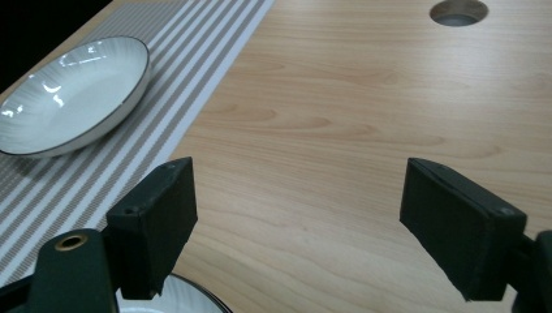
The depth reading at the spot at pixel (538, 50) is 23 centimetres.
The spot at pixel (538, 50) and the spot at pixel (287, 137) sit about 22 centimetres from each other.
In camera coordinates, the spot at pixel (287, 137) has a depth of 24 centimetres.
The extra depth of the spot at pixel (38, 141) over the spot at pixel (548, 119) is 11 centimetres.
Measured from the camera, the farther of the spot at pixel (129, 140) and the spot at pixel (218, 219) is the spot at pixel (129, 140).
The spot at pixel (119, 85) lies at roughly 34 centimetres from the camera.
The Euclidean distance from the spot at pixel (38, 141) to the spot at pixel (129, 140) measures 11 centimetres.
